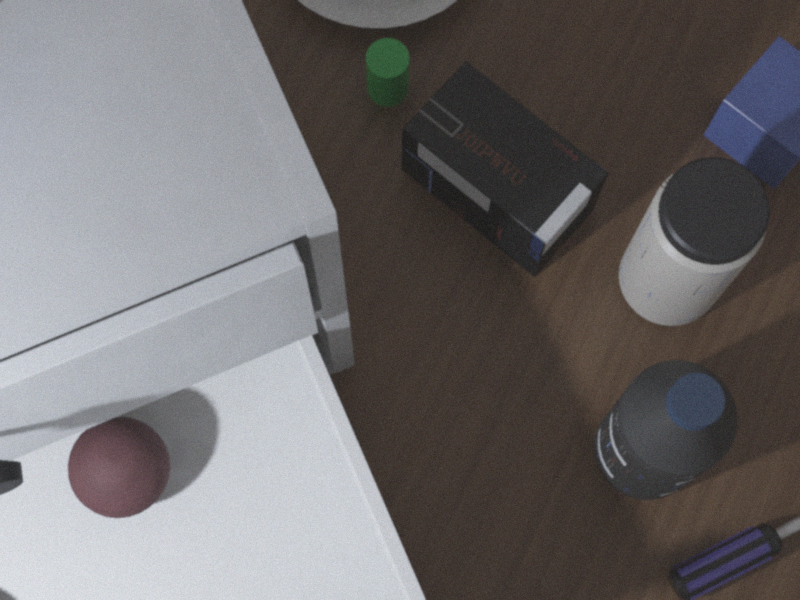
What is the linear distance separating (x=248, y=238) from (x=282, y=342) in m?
0.14

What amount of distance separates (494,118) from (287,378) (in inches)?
8.57

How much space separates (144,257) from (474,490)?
36.0 centimetres

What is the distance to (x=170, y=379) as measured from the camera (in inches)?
28.82

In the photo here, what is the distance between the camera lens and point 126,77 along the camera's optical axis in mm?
650

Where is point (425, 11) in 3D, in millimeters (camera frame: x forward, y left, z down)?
(982, -18, -204)

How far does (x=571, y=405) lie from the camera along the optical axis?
92.7cm

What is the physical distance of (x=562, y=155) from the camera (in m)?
0.90

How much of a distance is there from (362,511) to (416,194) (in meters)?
0.23

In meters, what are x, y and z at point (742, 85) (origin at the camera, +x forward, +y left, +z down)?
(0.922, -0.228, -0.143)

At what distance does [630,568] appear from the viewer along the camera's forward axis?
89.8 centimetres

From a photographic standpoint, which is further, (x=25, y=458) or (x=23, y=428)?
(x=25, y=458)

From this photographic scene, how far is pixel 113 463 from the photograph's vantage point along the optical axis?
834 millimetres

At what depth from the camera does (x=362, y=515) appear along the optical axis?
2.918 feet

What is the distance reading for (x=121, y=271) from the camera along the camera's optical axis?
2.049 ft

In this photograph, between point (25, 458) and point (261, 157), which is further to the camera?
point (25, 458)

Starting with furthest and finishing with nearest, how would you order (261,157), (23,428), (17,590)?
(17,590) > (23,428) > (261,157)
